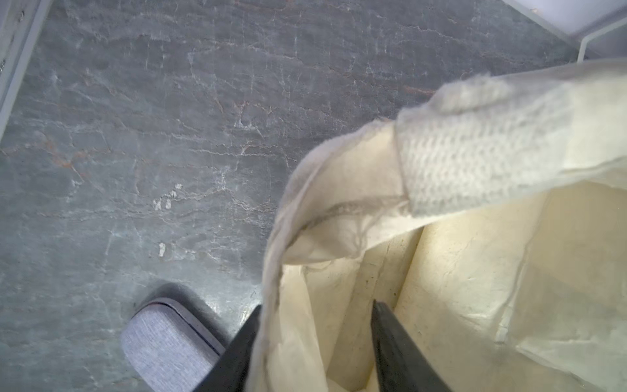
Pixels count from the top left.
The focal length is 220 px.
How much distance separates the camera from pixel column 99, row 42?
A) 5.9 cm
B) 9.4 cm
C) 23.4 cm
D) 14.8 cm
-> C) 23.4 cm
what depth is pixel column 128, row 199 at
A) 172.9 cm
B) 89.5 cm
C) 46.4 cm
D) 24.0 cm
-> D) 24.0 cm
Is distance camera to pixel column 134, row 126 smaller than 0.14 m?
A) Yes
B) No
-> B) No
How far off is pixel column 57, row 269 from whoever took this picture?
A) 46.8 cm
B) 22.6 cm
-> B) 22.6 cm
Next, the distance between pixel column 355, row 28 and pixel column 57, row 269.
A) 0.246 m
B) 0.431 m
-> B) 0.431 m
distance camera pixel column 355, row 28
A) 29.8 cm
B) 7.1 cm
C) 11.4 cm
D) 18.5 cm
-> A) 29.8 cm
